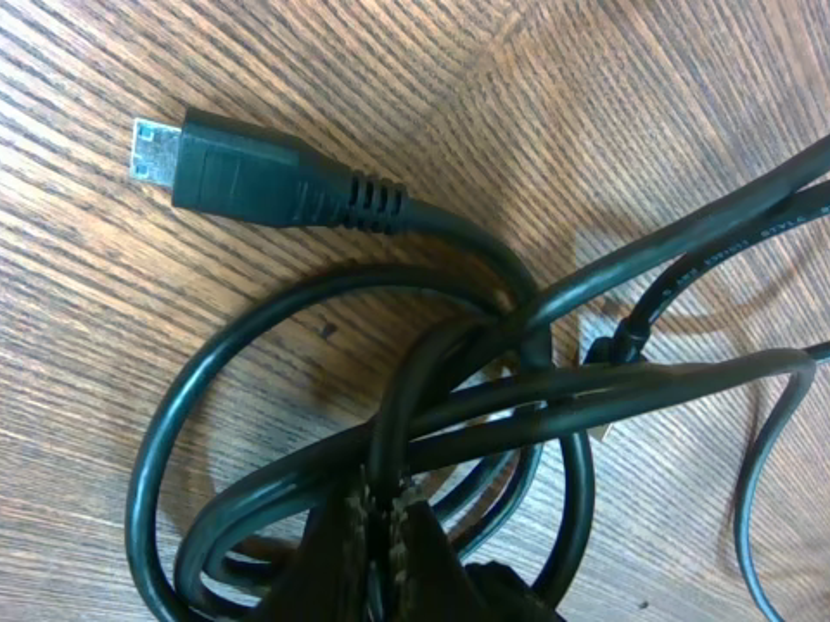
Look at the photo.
Relative to the gripper, how far over to the left or right is the dark plug at [246, 171]? I need it in inches.
0.8 inches to the left.
Range to the dark plug at [246, 171]? I need it in inches.
Somewhere near 3.6 inches.
Given the wrist camera frame, should the end effector be moved up or down to point directly at the dark plug at [246, 171]?
It's up.
